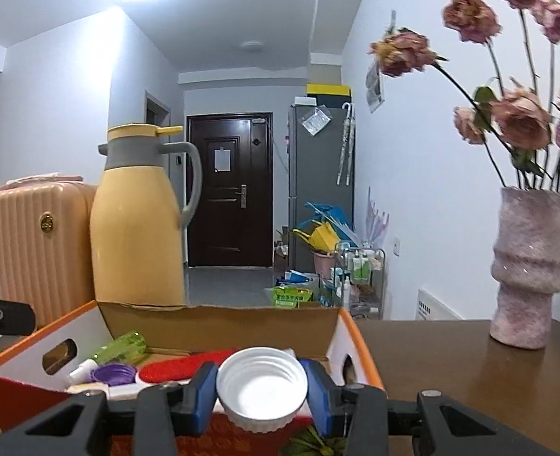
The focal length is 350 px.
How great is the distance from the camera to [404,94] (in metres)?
1.649

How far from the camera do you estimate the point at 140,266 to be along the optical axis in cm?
45.2

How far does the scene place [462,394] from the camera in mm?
322

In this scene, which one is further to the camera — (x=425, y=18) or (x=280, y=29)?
(x=280, y=29)

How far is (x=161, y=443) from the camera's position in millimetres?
59

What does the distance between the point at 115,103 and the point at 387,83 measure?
6.977 feet

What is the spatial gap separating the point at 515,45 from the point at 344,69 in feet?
9.380

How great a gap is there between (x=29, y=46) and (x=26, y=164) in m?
1.248

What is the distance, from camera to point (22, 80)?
247.2 cm

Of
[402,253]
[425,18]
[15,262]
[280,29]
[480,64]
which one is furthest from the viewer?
[280,29]

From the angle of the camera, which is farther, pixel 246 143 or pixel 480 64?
pixel 246 143

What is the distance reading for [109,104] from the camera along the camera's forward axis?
2.537m

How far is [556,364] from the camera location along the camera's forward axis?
36.5 cm

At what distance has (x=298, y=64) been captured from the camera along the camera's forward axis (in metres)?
4.202

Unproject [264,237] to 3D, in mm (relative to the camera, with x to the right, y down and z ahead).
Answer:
(-208, 130, 4637)

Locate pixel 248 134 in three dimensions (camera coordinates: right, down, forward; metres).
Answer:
(-0.398, -1.246, 4.588)

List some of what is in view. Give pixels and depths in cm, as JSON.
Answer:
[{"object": "purple cap", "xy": [111, 373], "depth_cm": 32.1}, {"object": "brown table", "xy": [521, 400], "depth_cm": 29.3}, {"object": "ribbed white screw cap", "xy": [261, 388], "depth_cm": 12.8}]

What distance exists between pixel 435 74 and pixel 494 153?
0.543 m
